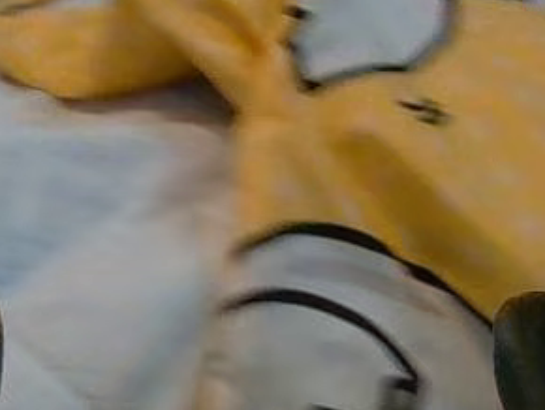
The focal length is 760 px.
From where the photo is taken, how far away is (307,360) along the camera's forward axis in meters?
0.295

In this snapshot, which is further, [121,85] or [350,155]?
[121,85]

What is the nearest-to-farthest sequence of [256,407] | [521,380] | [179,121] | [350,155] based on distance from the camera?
1. [521,380]
2. [256,407]
3. [350,155]
4. [179,121]

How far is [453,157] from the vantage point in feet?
1.075

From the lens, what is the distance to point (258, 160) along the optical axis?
1.065 feet

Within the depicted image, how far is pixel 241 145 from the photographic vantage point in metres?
0.334

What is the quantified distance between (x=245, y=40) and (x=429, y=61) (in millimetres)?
86

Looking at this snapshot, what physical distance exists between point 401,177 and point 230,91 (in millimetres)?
95

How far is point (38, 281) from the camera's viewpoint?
1.000 ft

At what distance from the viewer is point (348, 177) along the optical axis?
1.075ft

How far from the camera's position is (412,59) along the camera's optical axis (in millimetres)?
359

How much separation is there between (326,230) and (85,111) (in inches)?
6.55

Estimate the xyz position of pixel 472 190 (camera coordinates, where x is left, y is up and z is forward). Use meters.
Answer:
(-0.080, 0.005, 0.319)

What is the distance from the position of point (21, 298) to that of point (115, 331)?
0.041 meters

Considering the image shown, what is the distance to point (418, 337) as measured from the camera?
31.4cm

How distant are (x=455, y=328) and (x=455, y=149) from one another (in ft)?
0.245

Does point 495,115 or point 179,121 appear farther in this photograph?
point 179,121

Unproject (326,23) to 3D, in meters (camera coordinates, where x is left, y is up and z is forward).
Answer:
(-0.024, 0.084, 0.360)

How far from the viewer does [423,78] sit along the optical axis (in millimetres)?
354

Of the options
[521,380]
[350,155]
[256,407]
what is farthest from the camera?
[350,155]

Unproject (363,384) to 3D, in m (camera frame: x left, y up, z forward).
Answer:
(-0.035, -0.071, 0.300)

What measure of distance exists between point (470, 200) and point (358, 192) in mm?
45

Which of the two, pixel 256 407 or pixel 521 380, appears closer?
pixel 521 380
